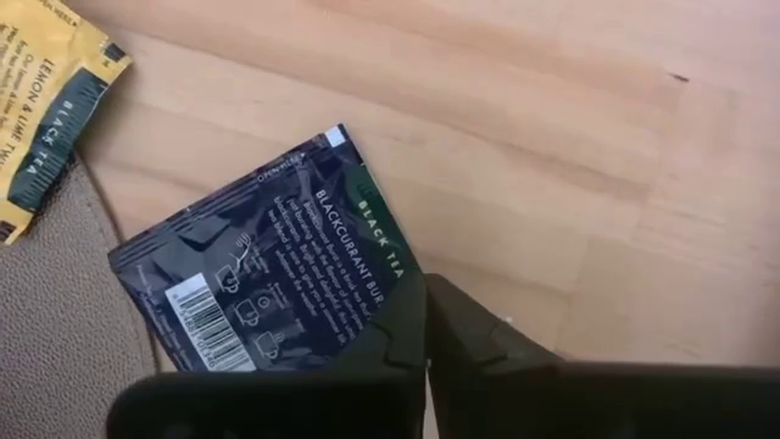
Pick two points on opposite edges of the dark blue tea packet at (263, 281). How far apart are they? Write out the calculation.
Actual span ≈ 7.6 cm
Endpoints: (160, 338), (389, 212)
Apparent span = √((389 - 160)² + (338 - 212)²) = 261 px
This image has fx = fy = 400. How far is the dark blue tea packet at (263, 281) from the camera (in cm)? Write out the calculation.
Distance from the camera = focal length × actual span / apparent span = 400 × 7.6 / 261 = 11.6 cm
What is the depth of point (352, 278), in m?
0.112
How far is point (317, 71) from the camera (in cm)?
11.0
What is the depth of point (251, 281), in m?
0.112
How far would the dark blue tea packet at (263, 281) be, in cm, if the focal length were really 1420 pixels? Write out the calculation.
Distance from the camera = focal length × actual span / apparent span = 1420 × 7.6 / 261 = 41.3 cm
